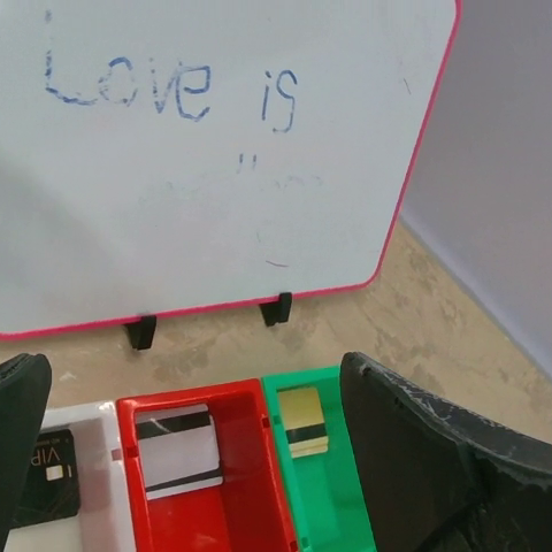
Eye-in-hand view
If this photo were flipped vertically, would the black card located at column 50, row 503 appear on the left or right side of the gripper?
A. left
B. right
A
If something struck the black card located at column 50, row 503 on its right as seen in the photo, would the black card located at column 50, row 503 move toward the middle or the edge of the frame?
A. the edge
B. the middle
A
